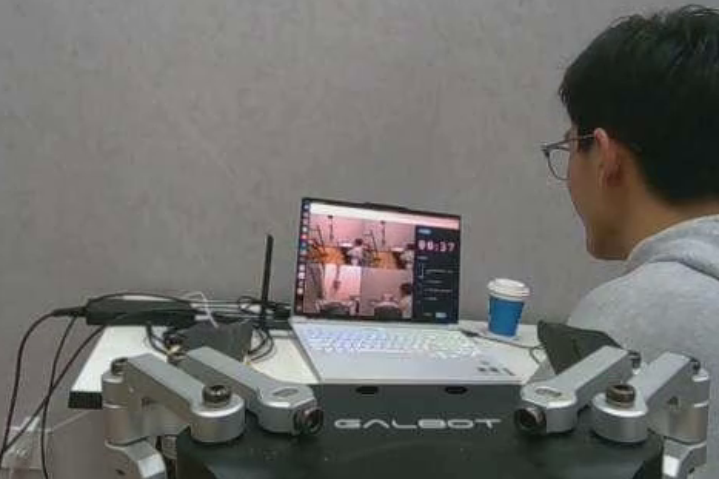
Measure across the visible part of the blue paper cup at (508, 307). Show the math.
Physical size ≈ 12.1 cm
Opposite edges: (508, 279), (508, 336)
Size in pixels = 336 − 279 = 57 px
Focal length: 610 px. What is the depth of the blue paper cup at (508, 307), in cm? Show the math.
Depth = focal length × physical size ÷ size in pixels = 610 × 12.1 ÷ 57 = 129.5 cm
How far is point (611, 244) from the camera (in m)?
0.605
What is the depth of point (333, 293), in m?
1.159
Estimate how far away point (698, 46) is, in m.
0.538
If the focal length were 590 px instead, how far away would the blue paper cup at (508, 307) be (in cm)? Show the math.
Depth = focal length × physical size ÷ size in pixels = 590 × 12.1 ÷ 57 = 125.2 cm
